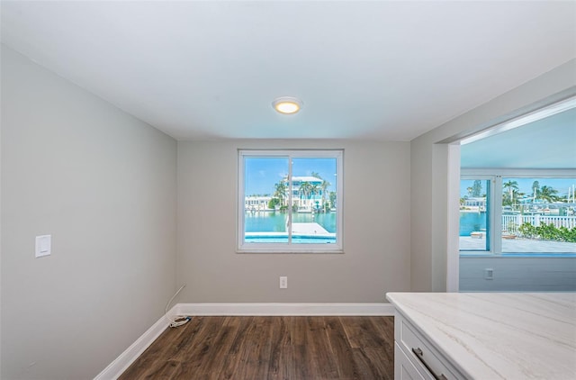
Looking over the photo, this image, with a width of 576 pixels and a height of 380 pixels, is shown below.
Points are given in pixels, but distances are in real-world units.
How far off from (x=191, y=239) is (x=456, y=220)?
119 inches

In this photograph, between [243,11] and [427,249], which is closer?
[243,11]

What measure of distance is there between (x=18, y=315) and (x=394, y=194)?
3.35 meters

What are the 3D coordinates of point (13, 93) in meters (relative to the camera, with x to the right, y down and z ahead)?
(-1.42, -0.50, 1.17)

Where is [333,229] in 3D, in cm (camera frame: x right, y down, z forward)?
(61, 53, 307)

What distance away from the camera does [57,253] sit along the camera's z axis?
141 cm

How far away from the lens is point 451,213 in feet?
7.65

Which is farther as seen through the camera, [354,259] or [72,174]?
[354,259]

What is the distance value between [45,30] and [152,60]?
0.41 meters

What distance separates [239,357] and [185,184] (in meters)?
2.01

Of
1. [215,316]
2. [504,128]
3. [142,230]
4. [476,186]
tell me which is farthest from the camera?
[476,186]

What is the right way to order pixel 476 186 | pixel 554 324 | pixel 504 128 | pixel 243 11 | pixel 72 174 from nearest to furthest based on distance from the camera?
pixel 243 11 < pixel 554 324 < pixel 72 174 < pixel 504 128 < pixel 476 186

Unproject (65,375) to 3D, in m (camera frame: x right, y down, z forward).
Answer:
(-1.41, 1.17, 1.44)

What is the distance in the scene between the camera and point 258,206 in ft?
10.1

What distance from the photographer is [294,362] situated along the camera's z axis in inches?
80.7

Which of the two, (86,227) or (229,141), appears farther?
(229,141)

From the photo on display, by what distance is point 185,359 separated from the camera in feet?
6.84

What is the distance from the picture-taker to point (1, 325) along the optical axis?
1.12 metres

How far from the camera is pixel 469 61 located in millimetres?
1209

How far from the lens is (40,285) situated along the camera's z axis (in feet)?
4.28

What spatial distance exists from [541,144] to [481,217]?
4.36ft

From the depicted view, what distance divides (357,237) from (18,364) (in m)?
2.90

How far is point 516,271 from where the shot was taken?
3566 millimetres
